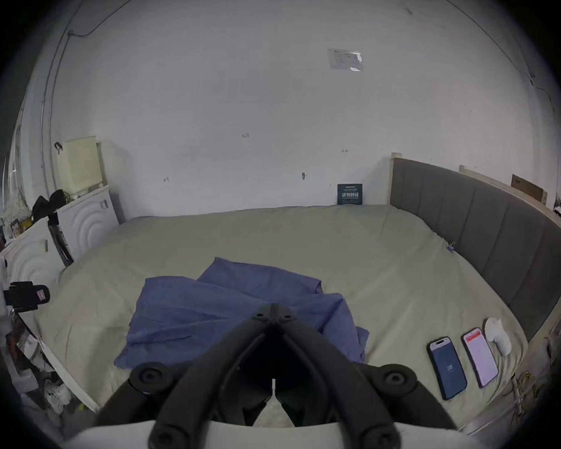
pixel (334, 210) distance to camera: 99.2 cm
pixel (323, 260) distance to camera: 55.4 cm
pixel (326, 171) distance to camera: 106.4 cm
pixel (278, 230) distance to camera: 79.4 cm
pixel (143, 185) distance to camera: 111.3 cm
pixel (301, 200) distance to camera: 114.2 cm
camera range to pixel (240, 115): 92.9 cm
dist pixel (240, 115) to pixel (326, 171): 63.7 cm
